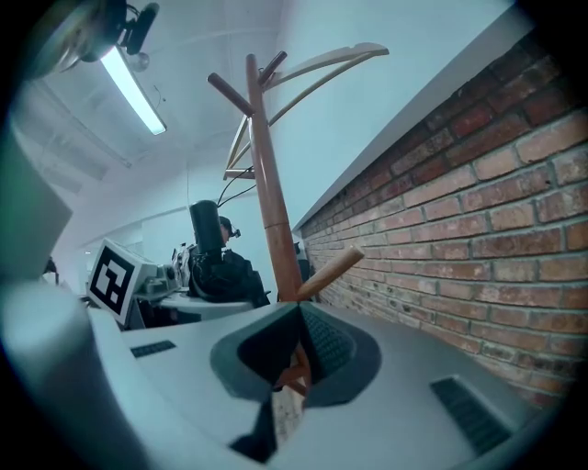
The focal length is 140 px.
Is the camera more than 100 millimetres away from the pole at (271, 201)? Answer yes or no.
yes
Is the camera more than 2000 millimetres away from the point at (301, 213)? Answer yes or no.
no
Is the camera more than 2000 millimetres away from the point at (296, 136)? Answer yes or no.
no
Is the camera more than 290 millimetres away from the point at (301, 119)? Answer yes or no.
yes
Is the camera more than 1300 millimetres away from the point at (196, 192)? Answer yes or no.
yes
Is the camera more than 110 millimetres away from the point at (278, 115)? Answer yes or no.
yes
